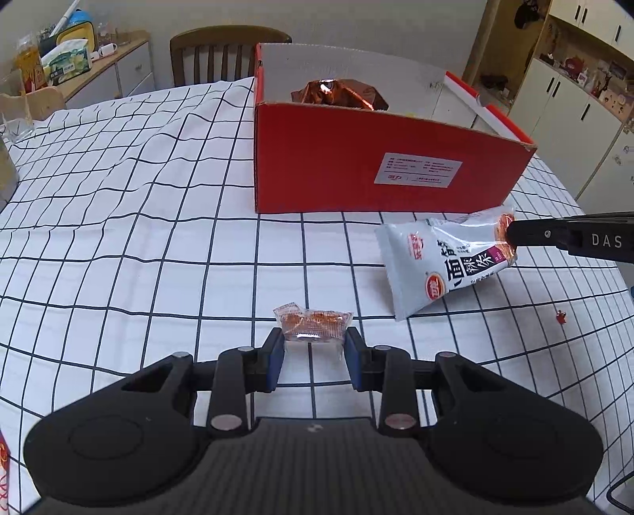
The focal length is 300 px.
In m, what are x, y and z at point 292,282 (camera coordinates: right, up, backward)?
(-0.016, -0.014, -0.223)

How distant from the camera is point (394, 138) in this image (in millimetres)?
206

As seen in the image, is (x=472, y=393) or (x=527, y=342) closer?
(x=472, y=393)

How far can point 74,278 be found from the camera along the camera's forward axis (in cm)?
19.3

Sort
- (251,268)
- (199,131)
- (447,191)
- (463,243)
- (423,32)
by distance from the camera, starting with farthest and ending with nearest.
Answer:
(423,32) > (199,131) > (447,191) > (251,268) > (463,243)

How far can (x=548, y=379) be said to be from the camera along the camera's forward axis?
0.191 metres

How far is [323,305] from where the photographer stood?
0.214 meters

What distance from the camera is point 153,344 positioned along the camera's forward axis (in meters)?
0.177

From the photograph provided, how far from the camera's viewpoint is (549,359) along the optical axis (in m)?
0.203

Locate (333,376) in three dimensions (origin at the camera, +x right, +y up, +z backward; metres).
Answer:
(0.013, -0.073, -0.184)

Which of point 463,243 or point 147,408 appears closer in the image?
point 147,408

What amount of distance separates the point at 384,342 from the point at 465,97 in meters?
0.338

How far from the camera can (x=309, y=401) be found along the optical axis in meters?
0.172

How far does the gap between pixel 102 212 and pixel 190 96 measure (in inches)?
10.80

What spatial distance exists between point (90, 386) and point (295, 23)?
114.7 cm

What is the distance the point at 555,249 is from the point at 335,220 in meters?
0.306

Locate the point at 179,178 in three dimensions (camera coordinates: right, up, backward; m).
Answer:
(-0.140, 0.089, -0.278)

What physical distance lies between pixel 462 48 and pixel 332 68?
104.2 cm

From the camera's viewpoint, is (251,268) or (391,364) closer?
(391,364)

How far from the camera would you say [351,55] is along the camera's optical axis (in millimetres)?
320

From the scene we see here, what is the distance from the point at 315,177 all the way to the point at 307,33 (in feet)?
3.193

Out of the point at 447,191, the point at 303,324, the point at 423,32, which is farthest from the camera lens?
the point at 423,32

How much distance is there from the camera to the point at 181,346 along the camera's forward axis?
7.12 inches
